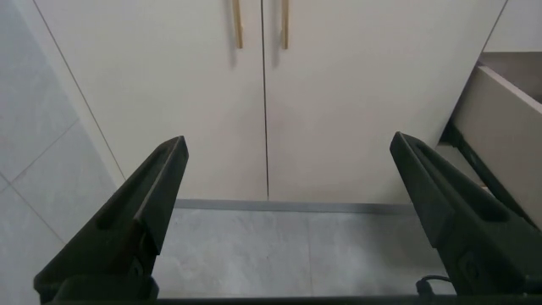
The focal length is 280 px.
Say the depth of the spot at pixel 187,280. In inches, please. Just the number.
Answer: 28.8
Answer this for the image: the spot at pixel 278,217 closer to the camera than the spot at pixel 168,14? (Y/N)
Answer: N
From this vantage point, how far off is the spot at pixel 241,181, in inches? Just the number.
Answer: 29.3
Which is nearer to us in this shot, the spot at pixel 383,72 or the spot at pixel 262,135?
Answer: spot at pixel 383,72
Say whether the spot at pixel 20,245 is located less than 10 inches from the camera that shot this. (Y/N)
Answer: N
